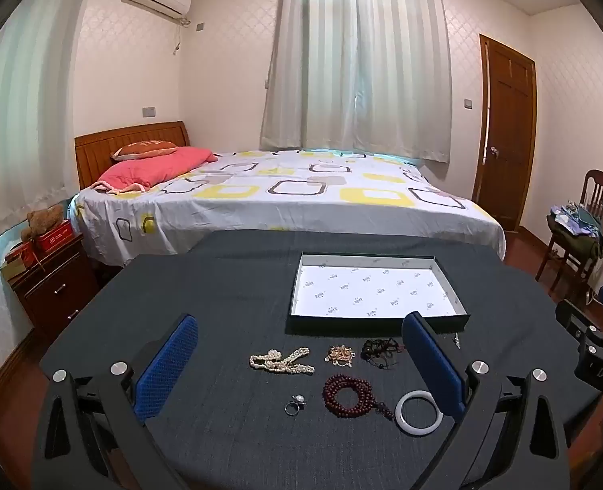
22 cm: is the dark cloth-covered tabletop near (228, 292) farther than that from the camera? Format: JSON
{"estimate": true}

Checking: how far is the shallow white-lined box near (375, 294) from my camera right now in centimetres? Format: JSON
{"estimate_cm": 48.4}

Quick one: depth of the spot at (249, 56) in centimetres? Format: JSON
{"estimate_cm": 175.0}

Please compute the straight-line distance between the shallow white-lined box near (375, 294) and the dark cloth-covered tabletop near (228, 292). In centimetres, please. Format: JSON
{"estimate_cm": 30.1}

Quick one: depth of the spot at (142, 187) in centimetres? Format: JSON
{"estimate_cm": 104.0}

